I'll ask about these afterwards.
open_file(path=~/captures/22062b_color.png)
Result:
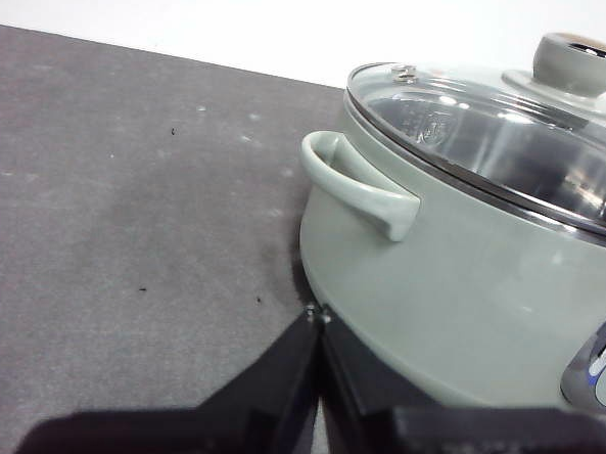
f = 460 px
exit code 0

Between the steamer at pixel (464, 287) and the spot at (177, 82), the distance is 0.53 metres.
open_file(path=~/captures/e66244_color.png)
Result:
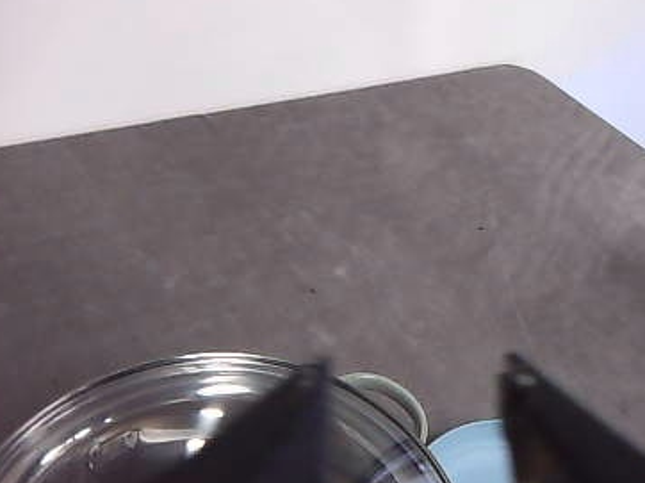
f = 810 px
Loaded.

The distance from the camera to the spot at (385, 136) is 0.98 metres.
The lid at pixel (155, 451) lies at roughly 0.45 metres from the camera.
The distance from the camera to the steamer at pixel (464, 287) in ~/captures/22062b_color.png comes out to 0.21 metres.
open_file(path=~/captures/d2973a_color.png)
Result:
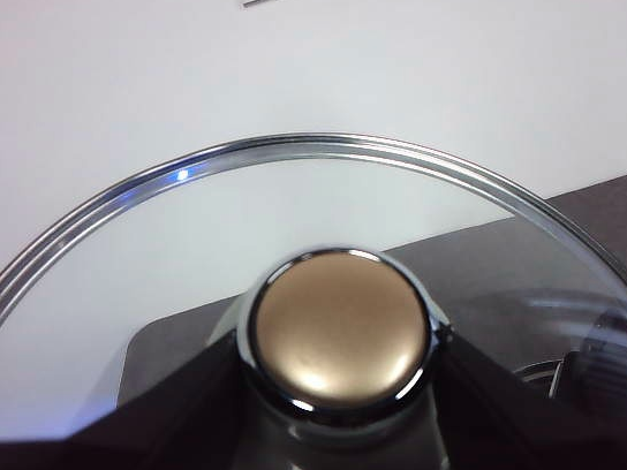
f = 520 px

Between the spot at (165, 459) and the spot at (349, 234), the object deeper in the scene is the spot at (349, 234).
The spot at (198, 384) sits 0.10 metres from the camera.
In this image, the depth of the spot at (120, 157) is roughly 0.78 metres.
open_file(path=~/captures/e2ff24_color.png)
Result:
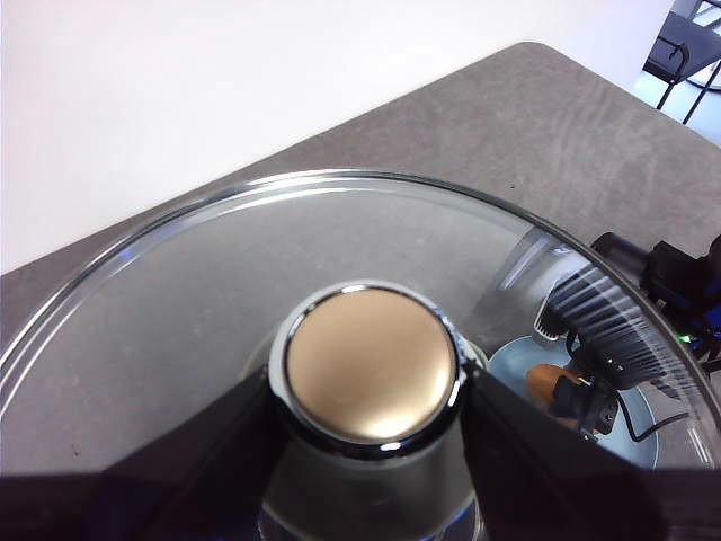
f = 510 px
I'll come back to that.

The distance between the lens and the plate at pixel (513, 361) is 0.57 metres.
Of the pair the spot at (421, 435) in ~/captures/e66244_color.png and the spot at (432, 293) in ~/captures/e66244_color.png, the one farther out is the spot at (432, 293) in ~/captures/e66244_color.png.
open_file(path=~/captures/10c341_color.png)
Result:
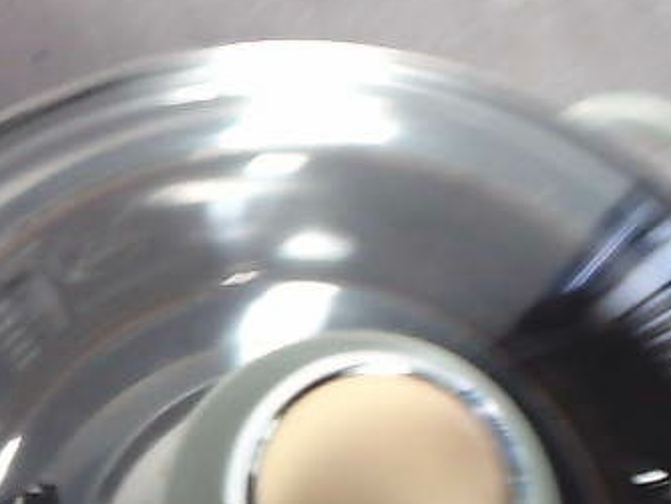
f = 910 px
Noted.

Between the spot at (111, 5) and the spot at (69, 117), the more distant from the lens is the spot at (111, 5).
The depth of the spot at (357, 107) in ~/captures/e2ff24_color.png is 0.92 metres.
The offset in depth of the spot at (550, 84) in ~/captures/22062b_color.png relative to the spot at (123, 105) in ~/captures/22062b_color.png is -0.26 metres.
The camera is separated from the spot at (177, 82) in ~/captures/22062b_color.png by 0.62 metres.
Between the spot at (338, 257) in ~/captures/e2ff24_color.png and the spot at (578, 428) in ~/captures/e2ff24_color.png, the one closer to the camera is the spot at (578, 428) in ~/captures/e2ff24_color.png.
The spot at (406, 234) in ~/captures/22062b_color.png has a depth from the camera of 0.22 metres.
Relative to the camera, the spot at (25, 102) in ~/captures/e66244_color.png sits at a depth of 0.81 metres.
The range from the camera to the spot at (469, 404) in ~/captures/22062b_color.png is 0.24 metres.
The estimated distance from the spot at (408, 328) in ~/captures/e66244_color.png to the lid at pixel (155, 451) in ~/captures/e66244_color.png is 0.33 metres.
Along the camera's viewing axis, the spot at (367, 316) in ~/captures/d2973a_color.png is 0.10 metres out.
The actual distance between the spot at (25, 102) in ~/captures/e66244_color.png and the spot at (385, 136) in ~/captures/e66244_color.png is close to 0.39 metres.
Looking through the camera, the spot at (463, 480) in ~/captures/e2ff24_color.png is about 0.12 metres away.
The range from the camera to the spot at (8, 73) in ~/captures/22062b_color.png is 0.52 metres.
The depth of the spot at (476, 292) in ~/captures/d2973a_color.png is 0.70 metres.
